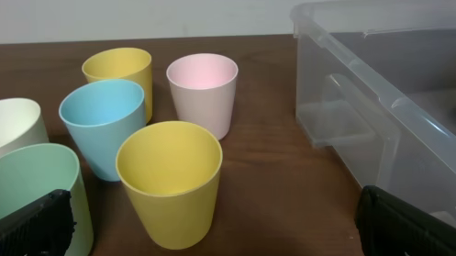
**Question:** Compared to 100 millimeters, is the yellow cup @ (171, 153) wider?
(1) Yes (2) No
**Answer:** 2

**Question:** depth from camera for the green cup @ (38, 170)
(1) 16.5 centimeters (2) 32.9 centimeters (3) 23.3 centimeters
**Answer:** 3

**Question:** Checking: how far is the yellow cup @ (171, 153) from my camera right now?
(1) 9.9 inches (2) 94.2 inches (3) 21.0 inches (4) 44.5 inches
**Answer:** 1

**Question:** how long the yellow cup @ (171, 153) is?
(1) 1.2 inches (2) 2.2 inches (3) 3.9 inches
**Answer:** 3

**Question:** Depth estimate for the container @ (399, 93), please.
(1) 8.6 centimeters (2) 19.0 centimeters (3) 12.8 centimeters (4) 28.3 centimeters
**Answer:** 2

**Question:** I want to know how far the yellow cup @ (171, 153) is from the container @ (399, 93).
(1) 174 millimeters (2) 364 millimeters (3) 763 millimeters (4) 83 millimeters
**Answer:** 1

